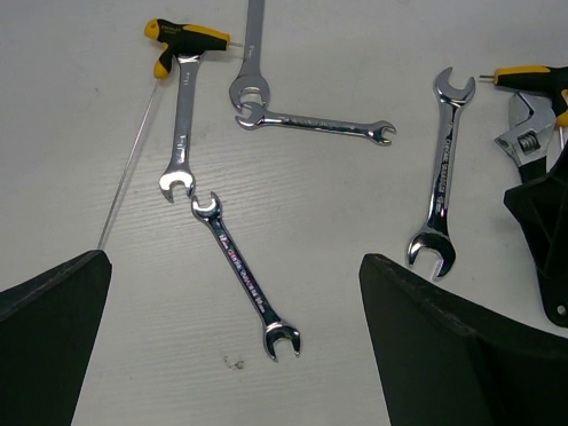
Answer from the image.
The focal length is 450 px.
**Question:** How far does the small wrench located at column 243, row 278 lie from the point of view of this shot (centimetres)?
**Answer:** The camera is 35.2 cm from the small wrench located at column 243, row 278.

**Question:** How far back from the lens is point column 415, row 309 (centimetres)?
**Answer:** It's 10.4 cm away.

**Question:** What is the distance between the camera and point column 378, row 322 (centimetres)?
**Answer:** It's 13.4 cm away.

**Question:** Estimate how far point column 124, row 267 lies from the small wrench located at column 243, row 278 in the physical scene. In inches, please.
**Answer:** Roughly 3.8 in in a straight line.

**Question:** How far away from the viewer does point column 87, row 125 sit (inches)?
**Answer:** Approximately 14.9 in.

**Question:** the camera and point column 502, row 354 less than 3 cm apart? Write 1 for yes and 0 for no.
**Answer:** 0

